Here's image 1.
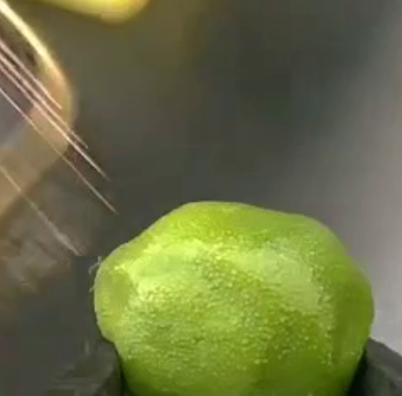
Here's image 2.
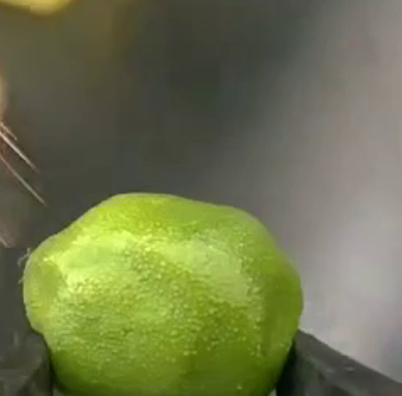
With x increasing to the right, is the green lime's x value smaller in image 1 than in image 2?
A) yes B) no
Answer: B) no
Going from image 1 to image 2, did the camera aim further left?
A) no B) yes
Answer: A) no
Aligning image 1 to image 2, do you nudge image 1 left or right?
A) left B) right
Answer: A) left
